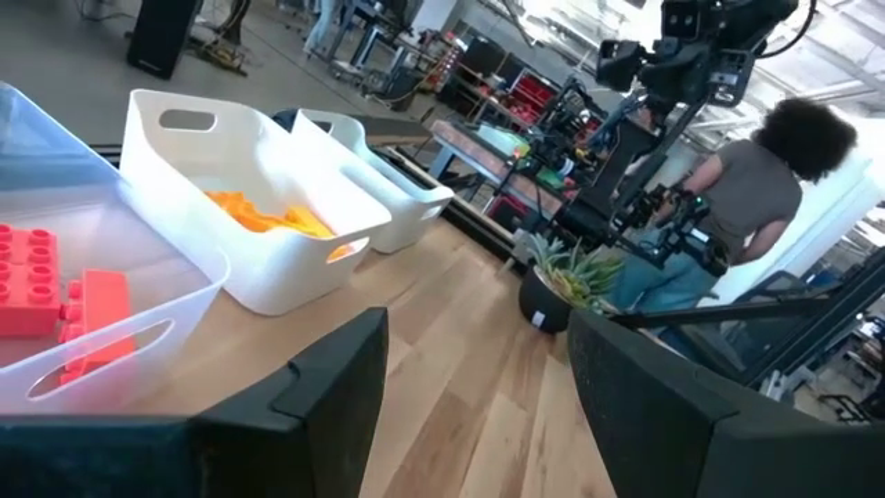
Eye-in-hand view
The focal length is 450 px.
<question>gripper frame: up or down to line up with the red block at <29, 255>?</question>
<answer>Down.</answer>
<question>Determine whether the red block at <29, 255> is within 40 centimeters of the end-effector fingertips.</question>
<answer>Yes.</answer>
